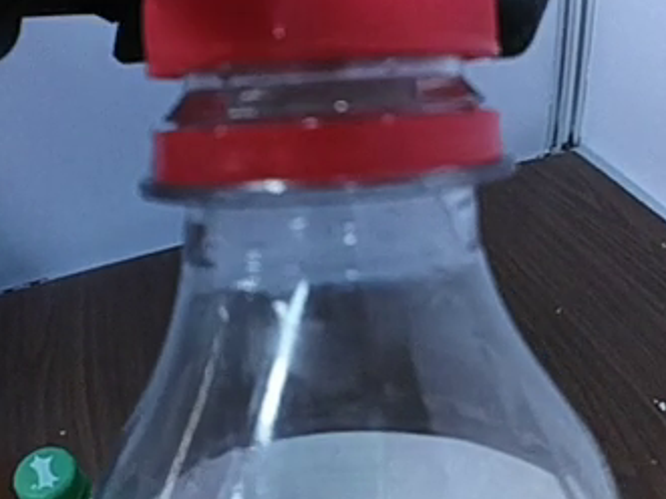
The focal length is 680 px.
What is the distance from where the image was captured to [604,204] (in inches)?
26.98

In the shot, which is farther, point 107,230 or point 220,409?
point 107,230

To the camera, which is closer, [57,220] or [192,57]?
[192,57]

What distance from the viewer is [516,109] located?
78.3cm

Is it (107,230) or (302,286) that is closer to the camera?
(302,286)

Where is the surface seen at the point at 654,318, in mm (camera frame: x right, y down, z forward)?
(274, 59, 536)

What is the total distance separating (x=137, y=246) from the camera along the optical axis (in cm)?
72.5

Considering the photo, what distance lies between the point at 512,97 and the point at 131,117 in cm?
43.1

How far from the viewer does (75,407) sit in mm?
498

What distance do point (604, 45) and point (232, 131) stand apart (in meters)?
0.77

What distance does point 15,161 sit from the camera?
0.63m

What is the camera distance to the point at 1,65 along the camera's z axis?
578mm

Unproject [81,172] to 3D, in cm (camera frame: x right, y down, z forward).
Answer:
(-25.5, -7.9, 66.0)

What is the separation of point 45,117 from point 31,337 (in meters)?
0.21

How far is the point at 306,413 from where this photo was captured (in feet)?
0.17

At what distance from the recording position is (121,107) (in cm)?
64.0

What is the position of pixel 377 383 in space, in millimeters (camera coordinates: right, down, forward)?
(3, 10, 52)

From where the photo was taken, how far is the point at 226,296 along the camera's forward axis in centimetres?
5.7

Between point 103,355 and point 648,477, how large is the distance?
1.416 feet

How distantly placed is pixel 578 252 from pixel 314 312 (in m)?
0.61

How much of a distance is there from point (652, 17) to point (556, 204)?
0.23m
